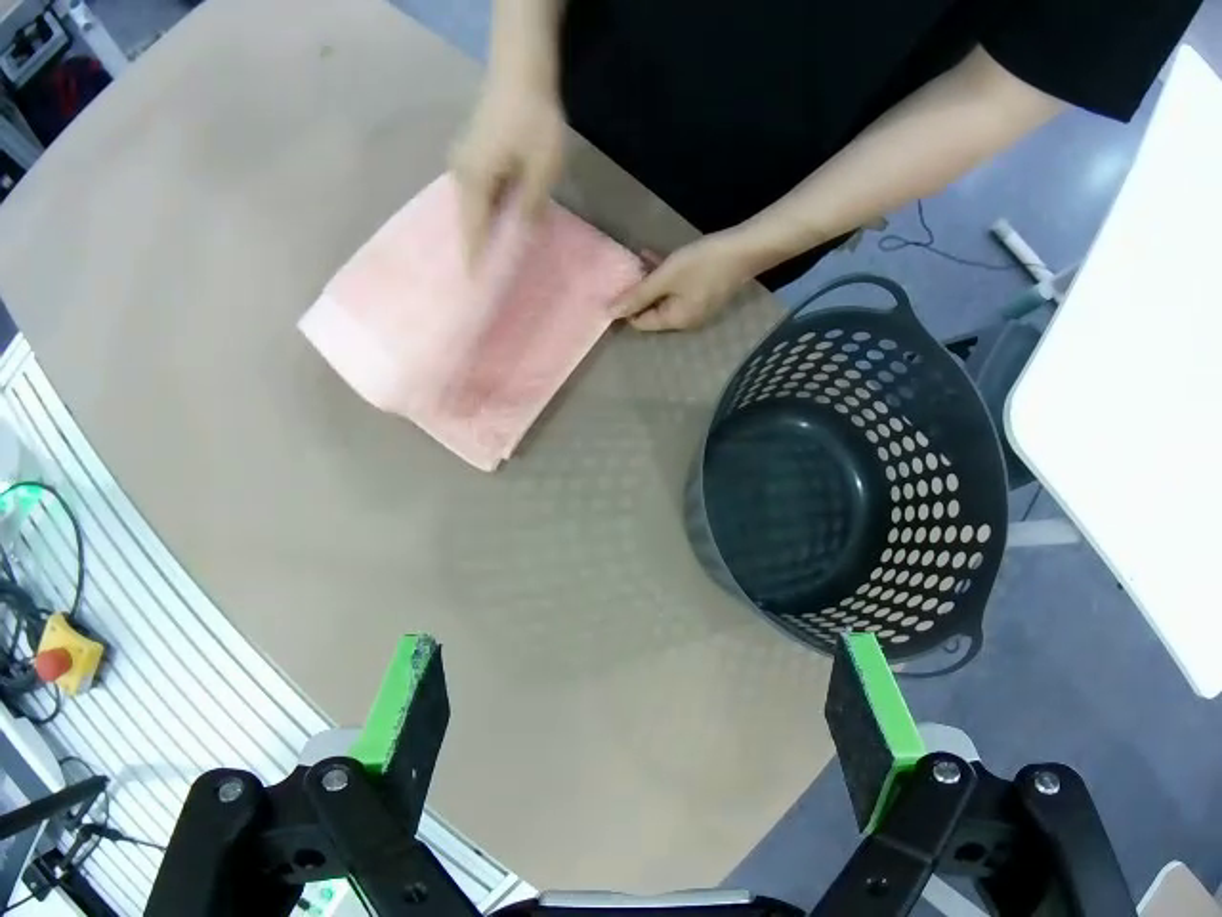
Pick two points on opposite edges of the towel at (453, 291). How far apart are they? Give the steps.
Actual size ≈ 22.1 cm
Edge pixels: (376, 233), (566, 378)
Size in the image = √((566 − 376)² + (378 − 233)²) = 239 px
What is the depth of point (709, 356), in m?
0.672
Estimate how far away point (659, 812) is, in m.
0.608
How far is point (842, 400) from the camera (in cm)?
60.9
